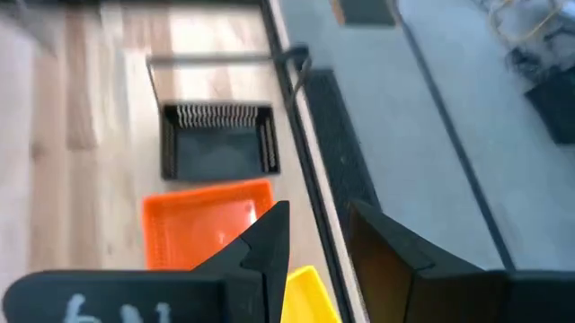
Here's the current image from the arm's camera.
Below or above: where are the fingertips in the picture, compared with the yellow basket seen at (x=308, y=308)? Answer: Above
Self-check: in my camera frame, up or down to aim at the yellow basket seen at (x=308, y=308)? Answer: Down
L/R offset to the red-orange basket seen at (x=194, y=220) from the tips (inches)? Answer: Left by 5.7 inches
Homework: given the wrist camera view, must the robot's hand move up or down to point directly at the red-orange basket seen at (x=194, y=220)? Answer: Down
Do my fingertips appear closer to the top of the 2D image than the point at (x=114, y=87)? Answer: No
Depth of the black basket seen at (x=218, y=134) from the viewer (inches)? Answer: 18.2 inches
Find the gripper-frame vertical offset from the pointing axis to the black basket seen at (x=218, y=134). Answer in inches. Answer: Down by 2.5 inches
